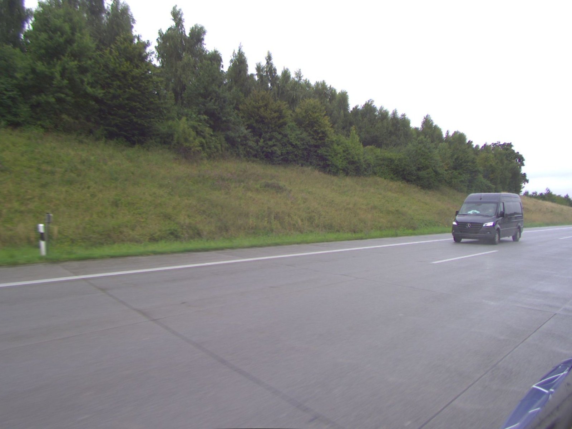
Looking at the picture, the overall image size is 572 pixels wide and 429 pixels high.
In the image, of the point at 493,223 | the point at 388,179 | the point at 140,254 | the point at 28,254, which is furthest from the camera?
the point at 388,179

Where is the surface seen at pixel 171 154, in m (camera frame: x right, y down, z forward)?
(-8.42, -4.18, 25.35)

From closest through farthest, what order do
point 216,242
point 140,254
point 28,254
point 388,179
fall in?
point 28,254
point 140,254
point 216,242
point 388,179

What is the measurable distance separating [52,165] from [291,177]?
1929 cm

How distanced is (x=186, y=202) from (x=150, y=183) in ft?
9.97

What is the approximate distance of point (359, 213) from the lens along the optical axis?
2907 cm

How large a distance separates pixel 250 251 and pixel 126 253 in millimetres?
4234

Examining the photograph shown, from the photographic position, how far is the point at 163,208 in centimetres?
1769

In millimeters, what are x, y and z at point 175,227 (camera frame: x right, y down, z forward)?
(-5110, 584, 16077)

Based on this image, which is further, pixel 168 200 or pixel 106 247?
pixel 168 200

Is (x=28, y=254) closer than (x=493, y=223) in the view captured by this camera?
Yes

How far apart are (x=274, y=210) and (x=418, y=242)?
26.8 ft

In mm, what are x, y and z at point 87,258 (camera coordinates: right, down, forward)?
(-5879, 1261, 10120)

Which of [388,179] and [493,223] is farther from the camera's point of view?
[388,179]

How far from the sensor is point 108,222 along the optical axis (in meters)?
14.5

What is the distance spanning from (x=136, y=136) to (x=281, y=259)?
1946cm

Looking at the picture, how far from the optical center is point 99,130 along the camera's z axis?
2389cm

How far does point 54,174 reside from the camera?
1697 centimetres

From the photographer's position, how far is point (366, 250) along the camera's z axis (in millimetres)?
13992

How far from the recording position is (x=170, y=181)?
21260mm

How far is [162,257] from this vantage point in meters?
10.7

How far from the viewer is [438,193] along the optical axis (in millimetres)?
52275

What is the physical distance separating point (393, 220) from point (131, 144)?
21610 millimetres
